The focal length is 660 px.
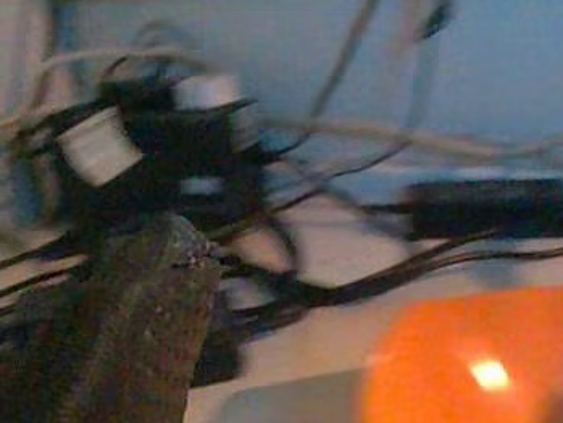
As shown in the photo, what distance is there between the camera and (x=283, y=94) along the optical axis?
0.585 m

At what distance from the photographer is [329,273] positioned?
0.473 metres

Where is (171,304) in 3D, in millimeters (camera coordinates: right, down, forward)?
(-14, 12, 86)

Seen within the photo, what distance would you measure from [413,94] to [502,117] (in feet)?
0.247

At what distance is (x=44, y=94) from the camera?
1.972 feet

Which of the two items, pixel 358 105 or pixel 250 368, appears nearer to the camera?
pixel 250 368

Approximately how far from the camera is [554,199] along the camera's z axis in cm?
47.7

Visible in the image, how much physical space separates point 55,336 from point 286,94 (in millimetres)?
525

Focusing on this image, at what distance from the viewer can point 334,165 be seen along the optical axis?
58.4 cm

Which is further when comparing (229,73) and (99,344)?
(229,73)

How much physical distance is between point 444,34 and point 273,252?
8.57 inches

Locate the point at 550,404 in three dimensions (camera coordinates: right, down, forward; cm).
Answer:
(11.9, 8.6, 27.6)

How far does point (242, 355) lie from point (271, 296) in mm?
73

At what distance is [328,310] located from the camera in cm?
42.4

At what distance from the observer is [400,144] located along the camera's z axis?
553mm

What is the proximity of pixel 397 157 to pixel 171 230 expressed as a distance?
0.483 metres

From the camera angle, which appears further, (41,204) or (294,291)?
(41,204)

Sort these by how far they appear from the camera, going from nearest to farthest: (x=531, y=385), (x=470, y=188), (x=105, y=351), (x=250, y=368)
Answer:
(x=105, y=351) < (x=531, y=385) < (x=250, y=368) < (x=470, y=188)

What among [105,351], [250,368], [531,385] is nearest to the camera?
[105,351]

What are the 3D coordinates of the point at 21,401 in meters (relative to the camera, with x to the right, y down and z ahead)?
(-0.024, 0.018, 0.065)

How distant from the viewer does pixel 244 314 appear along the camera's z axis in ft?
1.384

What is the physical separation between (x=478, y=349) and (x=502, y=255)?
19.1 cm

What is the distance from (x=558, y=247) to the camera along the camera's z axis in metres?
0.465
